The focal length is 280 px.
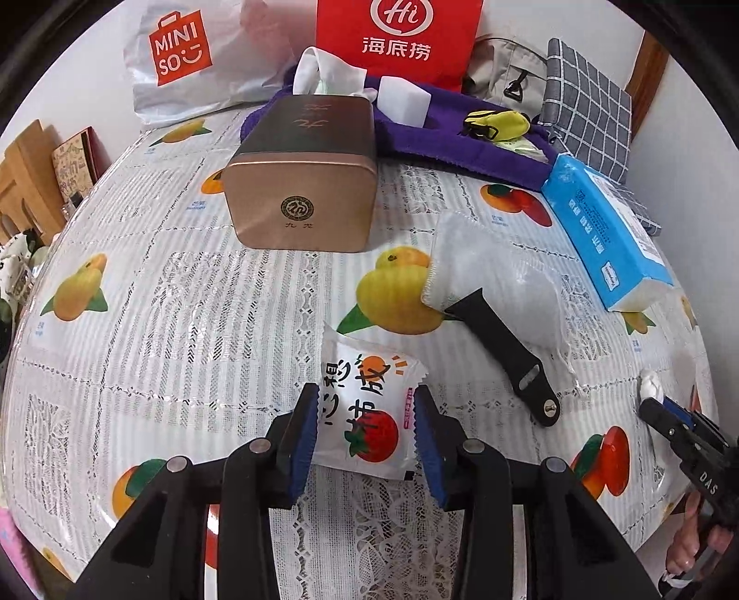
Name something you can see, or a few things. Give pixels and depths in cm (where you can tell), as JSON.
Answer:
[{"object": "white snack packet", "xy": [365, 416], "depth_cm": 11.8}, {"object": "gold-ended dark tin", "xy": [300, 198], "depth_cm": 13.4}, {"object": "blue tissue pack", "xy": [600, 231], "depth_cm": 17.5}, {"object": "white mesh pouch", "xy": [485, 272]}, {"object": "checked cushion", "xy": [586, 106]}, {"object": "yellow pouch", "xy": [501, 123], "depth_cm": 23.2}]

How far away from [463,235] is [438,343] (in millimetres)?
93

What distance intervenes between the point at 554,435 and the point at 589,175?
9.60 inches

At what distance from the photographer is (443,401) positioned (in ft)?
0.43

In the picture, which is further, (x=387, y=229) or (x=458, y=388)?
(x=387, y=229)

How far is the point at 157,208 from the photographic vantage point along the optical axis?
179mm

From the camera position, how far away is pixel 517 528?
103 mm

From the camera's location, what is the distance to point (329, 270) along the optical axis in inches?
6.42

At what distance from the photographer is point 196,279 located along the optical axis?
150 millimetres

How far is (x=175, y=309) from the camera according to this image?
0.14 meters

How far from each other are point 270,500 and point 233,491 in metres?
0.01

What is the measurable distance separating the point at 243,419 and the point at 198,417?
0.02m

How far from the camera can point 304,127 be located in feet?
0.44

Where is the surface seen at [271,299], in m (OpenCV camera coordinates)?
(-0.051, -0.011, 0.149)

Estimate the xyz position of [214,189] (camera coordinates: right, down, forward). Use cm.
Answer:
(-12.4, -10.9, 19.3)

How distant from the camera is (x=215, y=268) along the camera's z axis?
0.510 feet

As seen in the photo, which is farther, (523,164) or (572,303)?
(523,164)

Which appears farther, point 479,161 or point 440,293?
point 479,161
